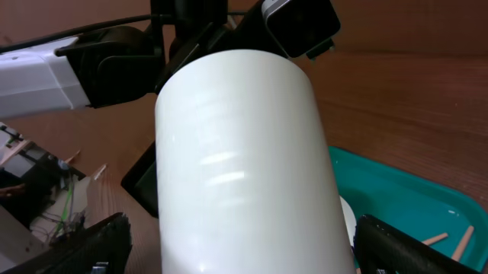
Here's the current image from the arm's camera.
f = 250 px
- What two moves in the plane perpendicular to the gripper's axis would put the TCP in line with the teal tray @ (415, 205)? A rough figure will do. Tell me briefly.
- You'd move 9 in right and 6 in down.
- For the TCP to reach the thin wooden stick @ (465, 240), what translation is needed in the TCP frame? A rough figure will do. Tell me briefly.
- It needs 10 in right, 6 in down and 5 in forward.
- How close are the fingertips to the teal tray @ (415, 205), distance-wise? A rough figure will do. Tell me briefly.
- I'd put it at 13 in.
